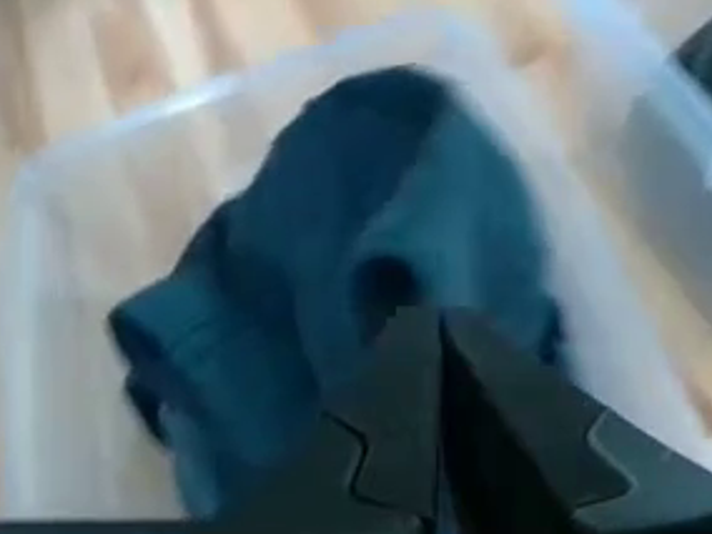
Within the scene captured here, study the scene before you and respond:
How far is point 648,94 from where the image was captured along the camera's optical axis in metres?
0.267

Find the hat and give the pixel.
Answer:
[354, 267]

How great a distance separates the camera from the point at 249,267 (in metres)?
0.292

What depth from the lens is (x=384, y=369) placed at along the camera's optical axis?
85mm

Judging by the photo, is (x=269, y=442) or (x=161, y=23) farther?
(x=161, y=23)

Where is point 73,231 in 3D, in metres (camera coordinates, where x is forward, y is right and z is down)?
(0.326, -0.112, -0.014)

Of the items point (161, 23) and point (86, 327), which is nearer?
point (86, 327)

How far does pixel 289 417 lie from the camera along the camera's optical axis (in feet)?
0.943

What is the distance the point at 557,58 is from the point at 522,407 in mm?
416

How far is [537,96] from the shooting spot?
1.474 feet

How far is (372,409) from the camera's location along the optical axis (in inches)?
2.99

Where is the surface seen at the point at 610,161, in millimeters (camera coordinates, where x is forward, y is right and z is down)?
(422, 133, -55)

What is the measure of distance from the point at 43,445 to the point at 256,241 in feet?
0.311

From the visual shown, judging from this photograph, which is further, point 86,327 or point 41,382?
point 86,327

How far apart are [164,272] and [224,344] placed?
8.0cm

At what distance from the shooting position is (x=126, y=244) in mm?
344

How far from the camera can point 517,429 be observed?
0.235 feet

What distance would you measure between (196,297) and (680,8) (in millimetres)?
332
